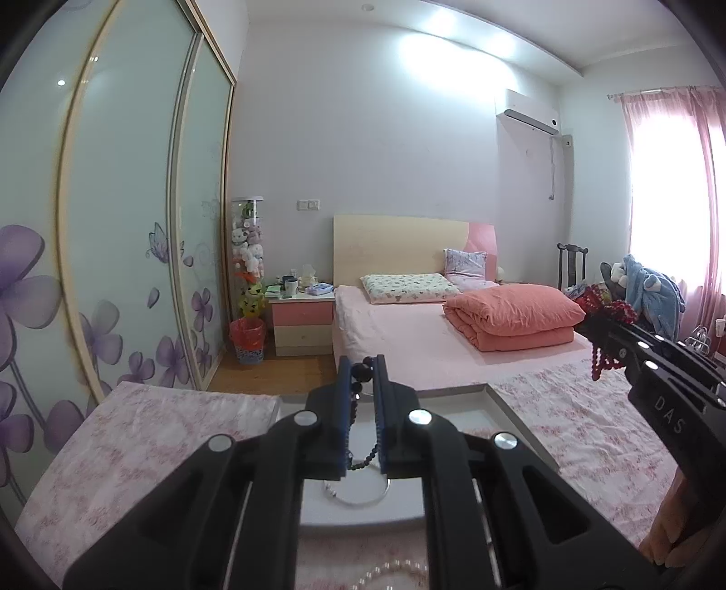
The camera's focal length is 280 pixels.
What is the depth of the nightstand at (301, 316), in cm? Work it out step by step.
Actual size ≈ 47.0 cm
Opposite edges: (300, 292), (303, 355)
Apparent size = √((303 − 300)² + (355 − 292)²) = 63 px
Distance = focal length × actual size ÷ apparent size = 280 × 47.0 ÷ 63 = 208.9 cm
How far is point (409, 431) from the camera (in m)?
0.07
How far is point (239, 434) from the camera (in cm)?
32.0
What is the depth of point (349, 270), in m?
2.21
